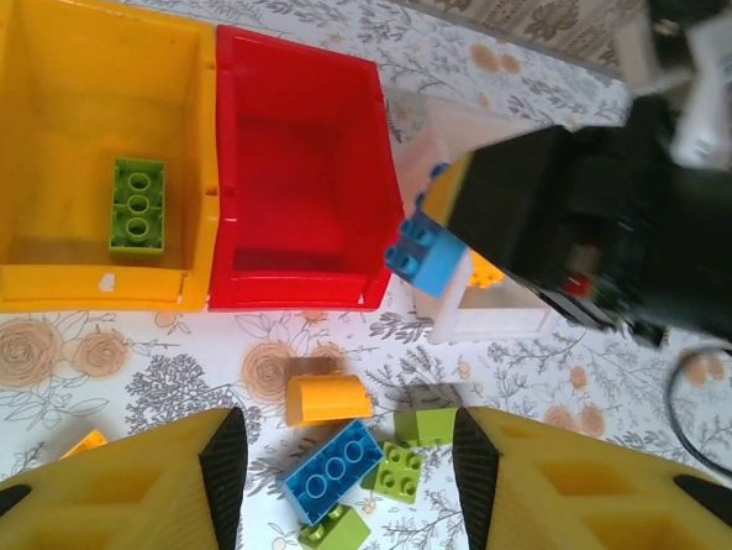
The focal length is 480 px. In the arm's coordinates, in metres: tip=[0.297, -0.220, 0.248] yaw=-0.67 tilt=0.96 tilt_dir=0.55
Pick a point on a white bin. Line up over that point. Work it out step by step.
White bin: at (484, 321)
Going straight down, the gripper lands at: (180, 458)
Offset right in the picture ≈ 0.206 m
Offset up in the picture ≈ 0.094 m
Picture right, in the arm's axes = (cos(yaw), sin(yaw)) = (cos(-0.67), sin(-0.67)) = (0.784, -0.621)
Picture up, in the arm's axes = (-sin(yaw), cos(yaw)) = (0.621, 0.784)
Move = offset right × picture right + offset up × picture up = 0.206 × (0.784, -0.621) + 0.094 × (0.621, 0.784) = (0.220, -0.054) m
Goal = tip + move = (0.297, -0.220) + (0.220, -0.054) = (0.517, -0.274) m
Length of the move = √(0.220² + (-0.054)²) = 0.227 m
Lined up to begin with (within 0.02 m)? 0.227 ≥ 0.02, so no
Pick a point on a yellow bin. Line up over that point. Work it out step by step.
Yellow bin: at (52, 130)
Going straight down, the gripper lands at: (180, 458)
Offset right in the picture ≈ -0.109 m
Offset up in the picture ≈ 0.202 m
Picture right, in the arm's axes = (cos(yaw), sin(yaw)) = (cos(-0.67), sin(-0.67)) = (0.784, -0.621)
Picture up, in the arm's axes = (-sin(yaw), cos(yaw)) = (0.621, 0.784)
Move = offset right × picture right + offset up × picture up = -0.109 × (0.784, -0.621) + 0.202 × (0.621, 0.784) = (0.040, 0.226) m
Goal = tip + move = (0.297, -0.220) + (0.040, 0.226) = (0.337, 0.006) m
Length of the move = √(0.040² + 0.226²) = 0.230 m
Lined up to begin with (within 0.02 m)? 0.230 ≥ 0.02, so no
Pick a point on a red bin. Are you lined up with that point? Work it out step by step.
Red bin: at (300, 168)
Going straight down, the gripper lands at: (180, 458)
Offset right in the picture ≈ 0.067 m
Offset up in the picture ≈ 0.216 m
Picture right, in the arm's axes = (cos(yaw), sin(yaw)) = (cos(-0.67), sin(-0.67)) = (0.784, -0.621)
Picture up, in the arm's axes = (-sin(yaw), cos(yaw)) = (0.621, 0.784)
Move = offset right × picture right + offset up × picture up = 0.067 × (0.784, -0.621) + 0.216 × (0.621, 0.784) = (0.187, 0.128) m
Goal = tip + move = (0.297, -0.220) + (0.187, 0.128) = (0.484, -0.092) m
Length of the move = √(0.187² + 0.128²) = 0.227 m
Lined up (within 0.02 m)? 0.227 ≥ 0.02, so no
